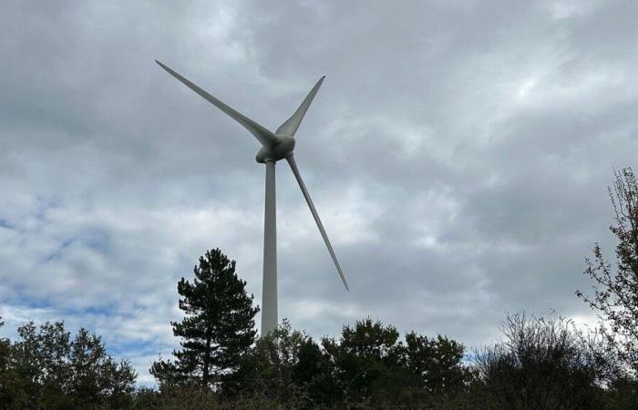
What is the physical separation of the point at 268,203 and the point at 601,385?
2709 cm

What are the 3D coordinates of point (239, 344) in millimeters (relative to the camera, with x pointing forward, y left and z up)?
(47281, 6352, -11143)

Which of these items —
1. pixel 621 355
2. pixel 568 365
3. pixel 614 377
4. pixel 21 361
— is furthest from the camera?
pixel 21 361

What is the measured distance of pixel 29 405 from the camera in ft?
109

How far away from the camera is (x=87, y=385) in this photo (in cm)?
3594

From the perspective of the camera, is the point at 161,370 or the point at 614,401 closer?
the point at 614,401

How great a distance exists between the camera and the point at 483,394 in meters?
26.7

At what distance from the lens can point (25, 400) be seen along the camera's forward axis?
30500mm

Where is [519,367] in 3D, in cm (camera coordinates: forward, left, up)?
(2411, -816, -661)

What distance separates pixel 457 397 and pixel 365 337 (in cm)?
3147

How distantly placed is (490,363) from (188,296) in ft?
99.9

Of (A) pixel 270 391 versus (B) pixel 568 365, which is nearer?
(B) pixel 568 365

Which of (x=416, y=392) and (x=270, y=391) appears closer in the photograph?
(x=270, y=391)

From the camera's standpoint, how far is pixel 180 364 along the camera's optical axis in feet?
151

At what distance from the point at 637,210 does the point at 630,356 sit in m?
4.48

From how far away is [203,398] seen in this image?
1602cm

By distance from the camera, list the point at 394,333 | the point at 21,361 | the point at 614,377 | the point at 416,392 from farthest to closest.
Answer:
the point at 394,333, the point at 416,392, the point at 21,361, the point at 614,377

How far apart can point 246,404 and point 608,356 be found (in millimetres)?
13341

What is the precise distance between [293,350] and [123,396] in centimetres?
1047

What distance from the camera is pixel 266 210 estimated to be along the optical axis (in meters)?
45.3

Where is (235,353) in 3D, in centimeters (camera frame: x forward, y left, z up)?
(4600, 646, -1155)

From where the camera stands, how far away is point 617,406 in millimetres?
18578

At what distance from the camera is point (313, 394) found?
37.9 m
